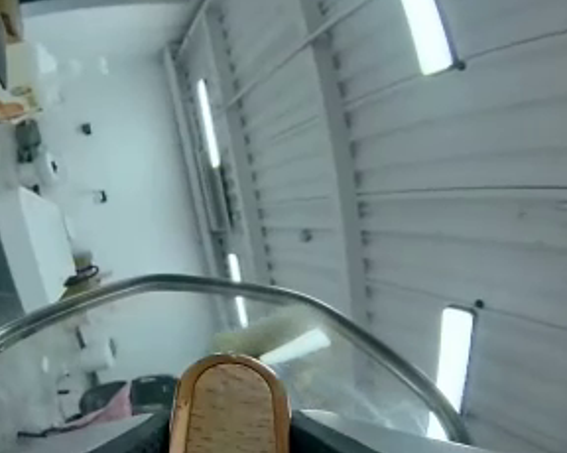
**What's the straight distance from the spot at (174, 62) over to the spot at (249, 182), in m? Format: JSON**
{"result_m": 2.66}

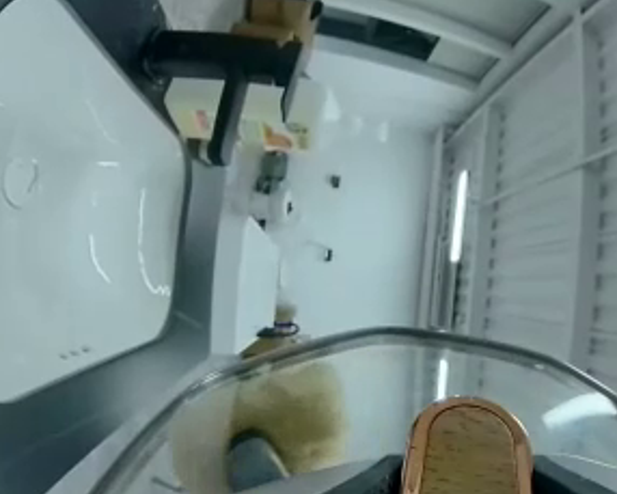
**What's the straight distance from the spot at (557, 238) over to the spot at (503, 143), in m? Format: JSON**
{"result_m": 1.82}

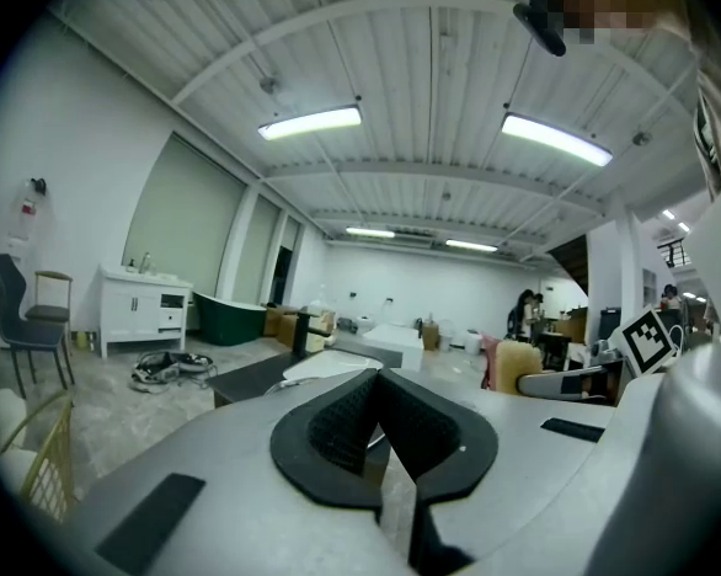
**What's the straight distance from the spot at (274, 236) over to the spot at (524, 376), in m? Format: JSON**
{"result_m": 4.57}

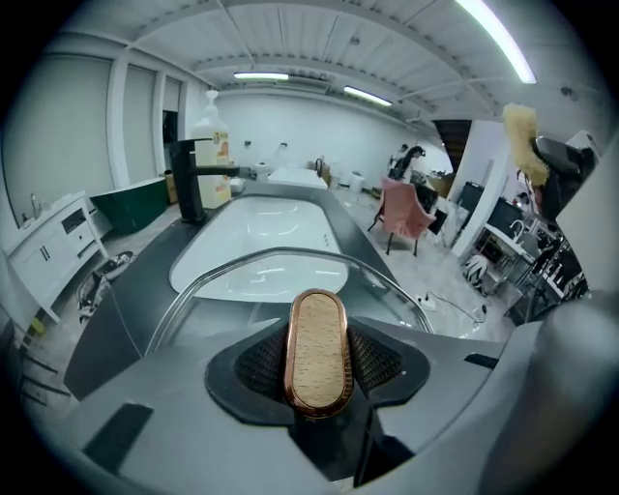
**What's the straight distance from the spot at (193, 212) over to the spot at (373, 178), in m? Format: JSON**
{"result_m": 5.47}

